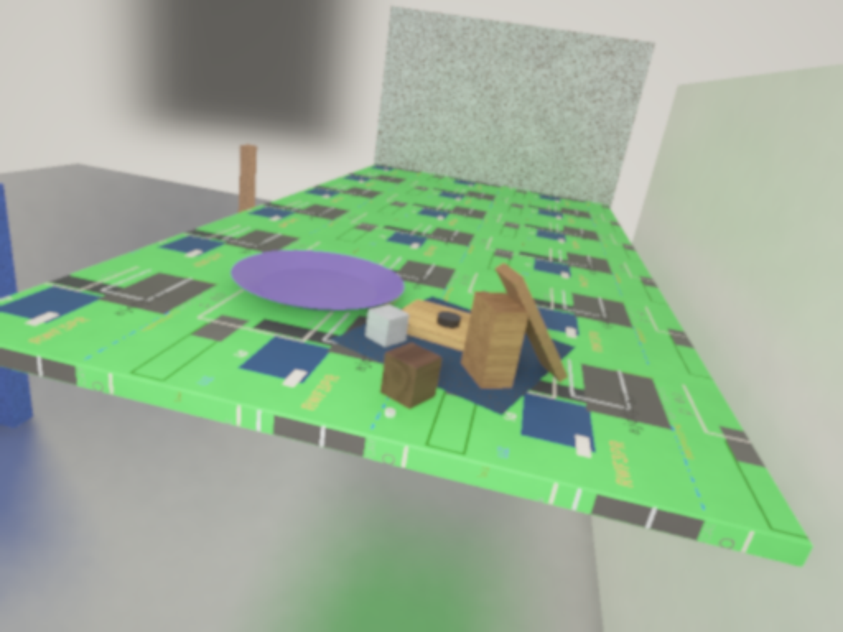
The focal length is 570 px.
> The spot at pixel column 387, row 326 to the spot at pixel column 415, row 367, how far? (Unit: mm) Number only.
154
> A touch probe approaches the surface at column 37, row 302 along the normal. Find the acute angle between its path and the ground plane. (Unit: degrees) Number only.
90
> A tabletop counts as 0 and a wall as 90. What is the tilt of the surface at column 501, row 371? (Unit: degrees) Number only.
90
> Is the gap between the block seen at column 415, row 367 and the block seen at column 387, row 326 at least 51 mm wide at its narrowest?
yep
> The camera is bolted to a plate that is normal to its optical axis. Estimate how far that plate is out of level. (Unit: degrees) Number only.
68
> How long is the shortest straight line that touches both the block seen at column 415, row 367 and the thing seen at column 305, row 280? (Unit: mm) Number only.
164
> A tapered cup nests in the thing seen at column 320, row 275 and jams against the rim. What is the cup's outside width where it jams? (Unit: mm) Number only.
263
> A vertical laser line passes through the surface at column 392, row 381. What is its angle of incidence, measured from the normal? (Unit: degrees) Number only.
90
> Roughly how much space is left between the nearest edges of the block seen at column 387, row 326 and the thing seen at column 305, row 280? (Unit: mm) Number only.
31
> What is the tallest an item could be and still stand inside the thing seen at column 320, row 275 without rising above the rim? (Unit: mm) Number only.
20
